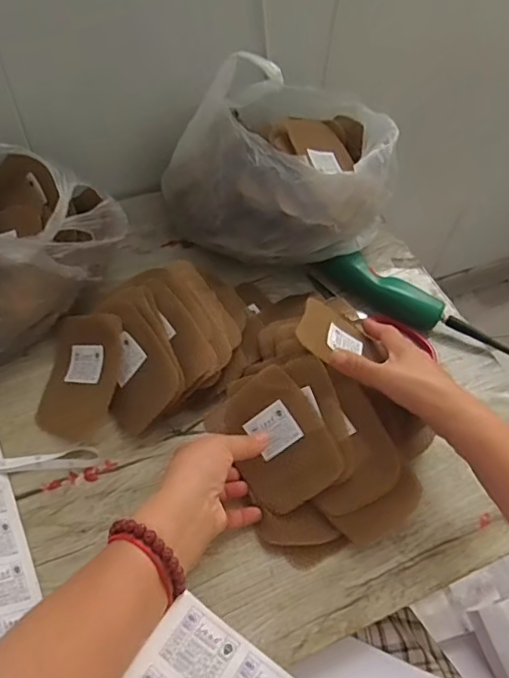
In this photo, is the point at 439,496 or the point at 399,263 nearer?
the point at 439,496

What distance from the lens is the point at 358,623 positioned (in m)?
0.435

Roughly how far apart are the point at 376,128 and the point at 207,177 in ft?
0.726

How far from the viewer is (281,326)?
54.8 centimetres

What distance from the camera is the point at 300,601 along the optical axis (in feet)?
1.455

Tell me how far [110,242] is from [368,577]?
433 millimetres

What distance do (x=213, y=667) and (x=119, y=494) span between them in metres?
0.209

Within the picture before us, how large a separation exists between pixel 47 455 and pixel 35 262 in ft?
0.618

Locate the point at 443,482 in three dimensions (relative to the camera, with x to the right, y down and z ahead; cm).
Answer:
(19.1, 14.5, 51.5)

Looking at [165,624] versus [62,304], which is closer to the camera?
[165,624]

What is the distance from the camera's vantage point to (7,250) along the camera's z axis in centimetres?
46.2

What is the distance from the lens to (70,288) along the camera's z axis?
53.9 centimetres

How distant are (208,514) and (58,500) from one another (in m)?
0.194

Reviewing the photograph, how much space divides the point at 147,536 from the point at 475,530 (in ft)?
1.077

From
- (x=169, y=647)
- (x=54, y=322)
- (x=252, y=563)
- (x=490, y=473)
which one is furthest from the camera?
(x=54, y=322)

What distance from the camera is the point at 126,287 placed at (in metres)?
0.548

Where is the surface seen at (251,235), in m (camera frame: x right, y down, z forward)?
(-0.004, -0.121, 0.601)

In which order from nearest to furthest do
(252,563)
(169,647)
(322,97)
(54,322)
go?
1. (169,647)
2. (252,563)
3. (54,322)
4. (322,97)

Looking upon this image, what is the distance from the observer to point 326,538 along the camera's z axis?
46.1cm

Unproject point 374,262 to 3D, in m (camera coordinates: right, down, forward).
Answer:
(0.164, -0.105, 0.699)

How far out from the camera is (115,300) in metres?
0.535

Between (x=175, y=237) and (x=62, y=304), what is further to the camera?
(x=175, y=237)

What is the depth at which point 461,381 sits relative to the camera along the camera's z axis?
58.5cm
